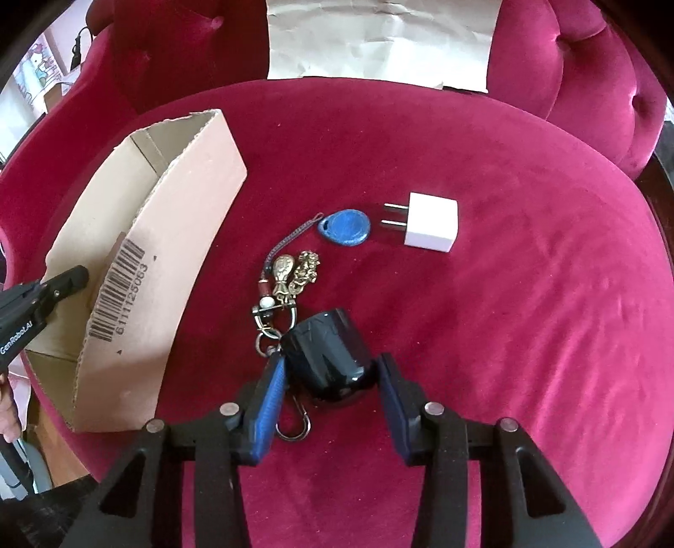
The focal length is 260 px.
sensor-to-blue teardrop plastic tag near (x=346, y=227) distance: 0.162 meters
estimated depth of the metal carabiner clip near (x=292, y=426): 0.129 meters
distance from camera to the small white cube plug adapter near (x=431, y=227): 0.135 meters
farther from camera (the spot at (x=141, y=165) vs the glossy black rounded case near (x=329, y=354)): the spot at (x=141, y=165)
more distant: the spot at (x=478, y=247) or the spot at (x=139, y=231): the spot at (x=478, y=247)
the metal carabiner clip near (x=292, y=426) → the glossy black rounded case near (x=329, y=354) length: 0.056 meters
lens-to-spot at (x=121, y=387) distance: 0.103 meters
